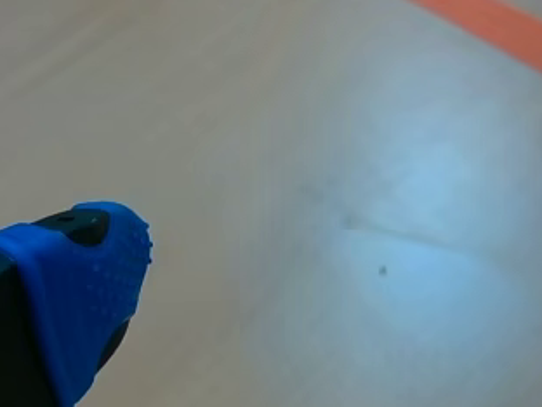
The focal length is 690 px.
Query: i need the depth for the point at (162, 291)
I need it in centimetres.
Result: 22.1 centimetres.
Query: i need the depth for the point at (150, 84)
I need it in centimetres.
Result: 27.4 centimetres.
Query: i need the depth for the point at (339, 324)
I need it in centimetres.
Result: 19.8 centimetres.
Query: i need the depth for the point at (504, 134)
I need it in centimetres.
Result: 21.7 centimetres.
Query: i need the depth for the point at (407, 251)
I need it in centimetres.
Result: 20.4 centimetres.
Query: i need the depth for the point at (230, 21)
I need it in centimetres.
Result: 28.2 centimetres.
